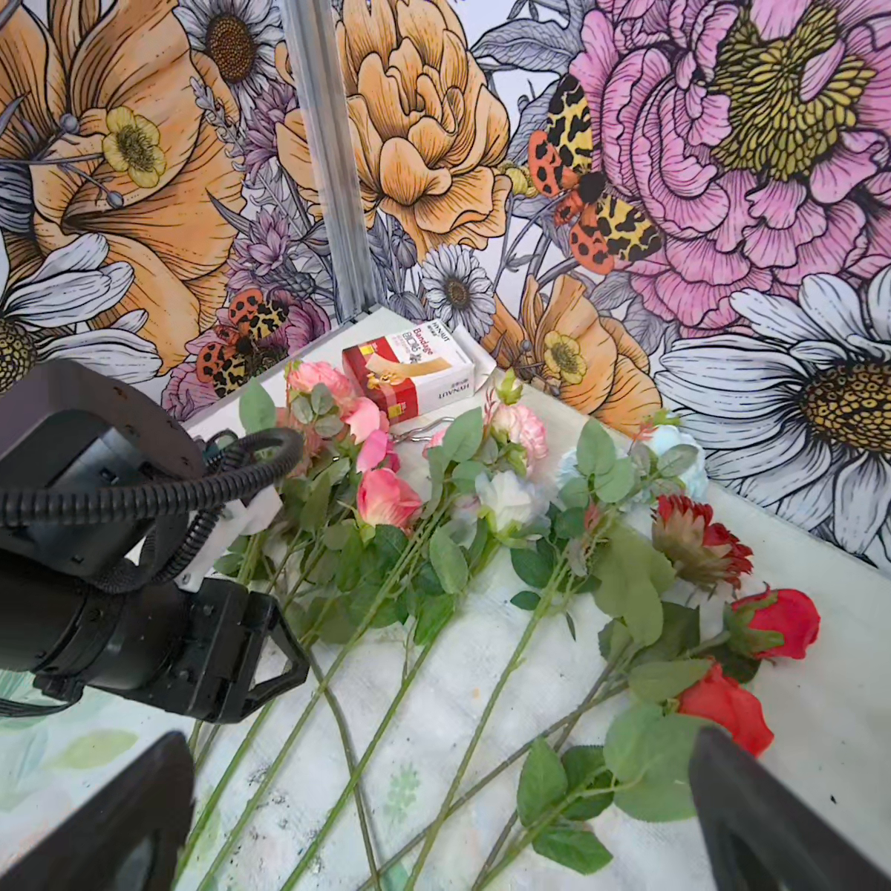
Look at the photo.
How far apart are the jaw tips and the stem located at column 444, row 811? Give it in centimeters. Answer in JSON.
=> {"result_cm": 28.7}
